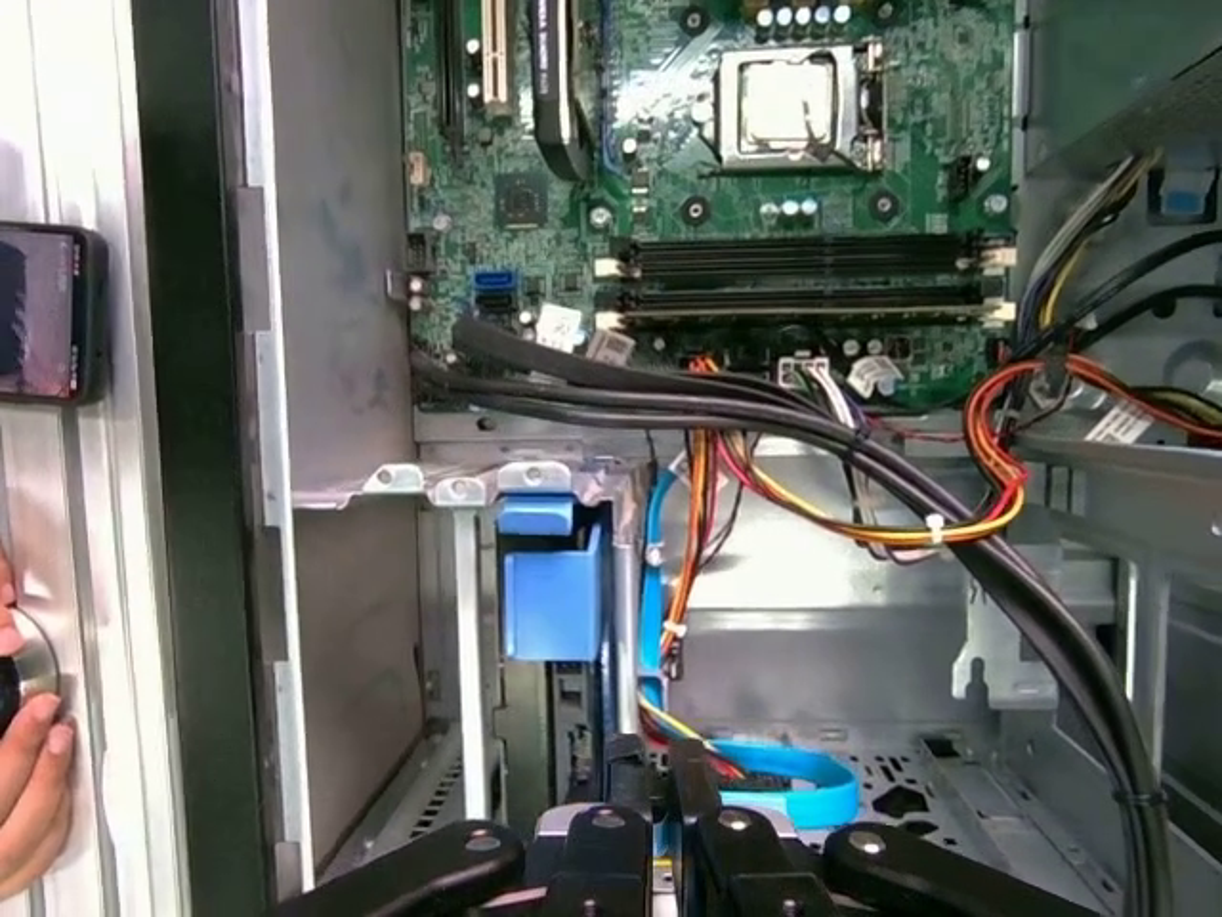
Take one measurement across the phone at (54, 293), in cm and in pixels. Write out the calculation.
Physical span ≈ 7.8 cm
Endpoints: (54, 226), (54, 402)
Span in the image = 402 − 226 = 176 px
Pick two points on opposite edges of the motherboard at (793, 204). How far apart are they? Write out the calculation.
Physical span ≈ 24.3 cm
Endpoints: (407, 204), (1011, 204)
Span in the image = 1011 − 407 = 604 px
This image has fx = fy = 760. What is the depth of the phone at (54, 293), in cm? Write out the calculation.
Depth = focal length × physical span / span in the image = 760 × 7.8 / 176 = 33.7 cm
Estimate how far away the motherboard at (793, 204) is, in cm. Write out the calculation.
Depth = focal length × physical span / span in the image = 760 × 24.3 / 604 = 30.6 cm
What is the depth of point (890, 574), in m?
0.330
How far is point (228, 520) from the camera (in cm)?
16.8
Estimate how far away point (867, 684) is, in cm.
33.4
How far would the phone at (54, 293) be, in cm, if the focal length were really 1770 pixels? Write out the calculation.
Depth = focal length × physical span / span in the image = 1770 × 7.8 / 176 = 78.4 cm
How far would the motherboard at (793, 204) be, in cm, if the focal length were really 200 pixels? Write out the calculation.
Depth = focal length × physical span / span in the image = 200 × 24.3 / 604 = 8.0 cm
